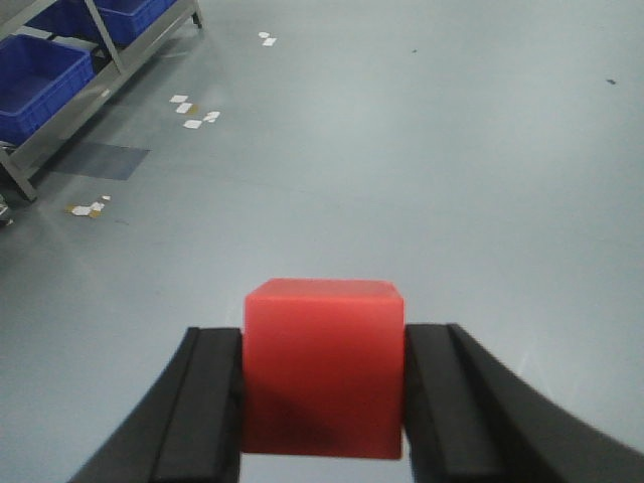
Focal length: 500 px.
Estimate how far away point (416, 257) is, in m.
1.397
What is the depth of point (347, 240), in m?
1.448
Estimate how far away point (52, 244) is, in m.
1.929
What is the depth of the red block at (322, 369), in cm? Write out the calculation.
Real size ≈ 3.9 cm
Endpoints: (320, 455), (325, 280)
Size in the image = √((325 - 320)² + (455 - 280)²) = 175 px
Depth = focal length · real size / size in the image = 500 · 3.9 / 175 = 11.1 cm
